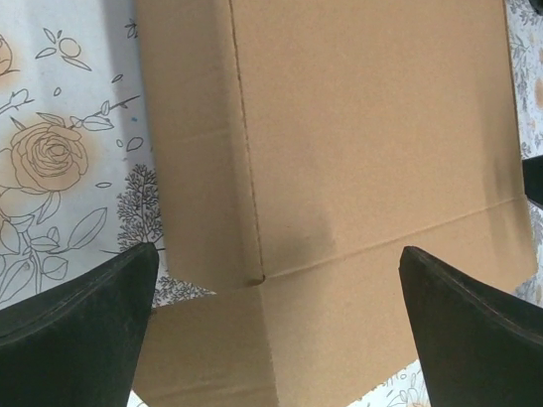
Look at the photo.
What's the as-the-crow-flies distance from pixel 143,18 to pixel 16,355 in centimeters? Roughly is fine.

15

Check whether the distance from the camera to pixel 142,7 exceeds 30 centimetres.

No.

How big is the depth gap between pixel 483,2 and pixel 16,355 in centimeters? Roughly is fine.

20

